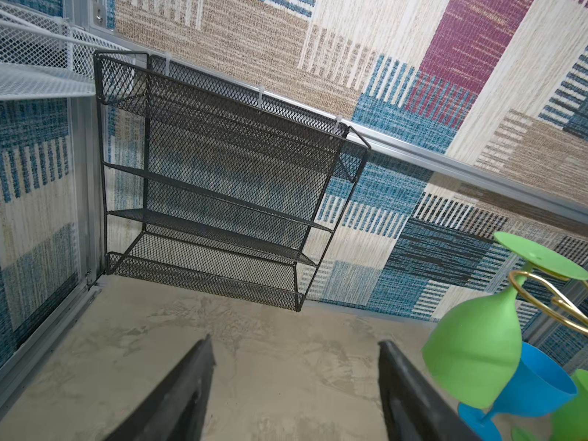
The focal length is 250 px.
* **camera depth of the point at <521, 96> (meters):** 0.456
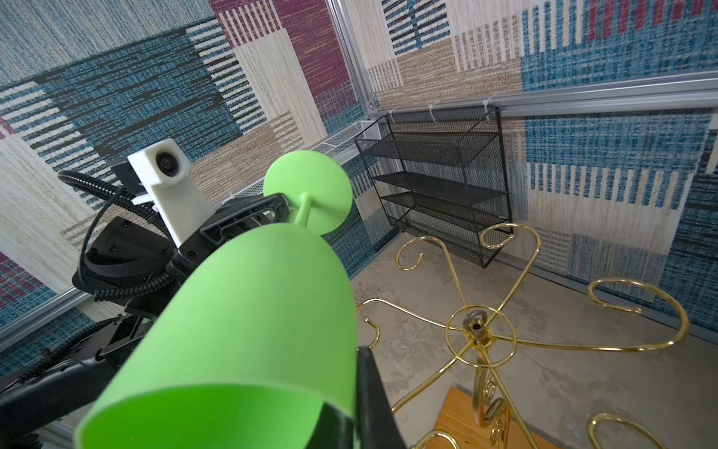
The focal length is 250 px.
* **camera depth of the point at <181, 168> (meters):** 0.224
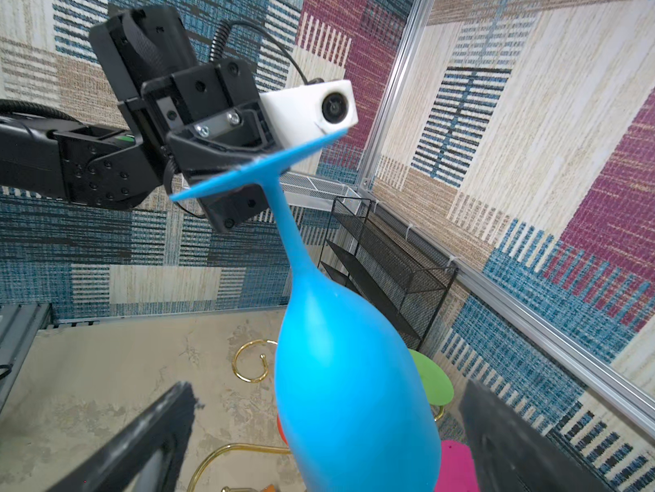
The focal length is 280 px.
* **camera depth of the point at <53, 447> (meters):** 0.435
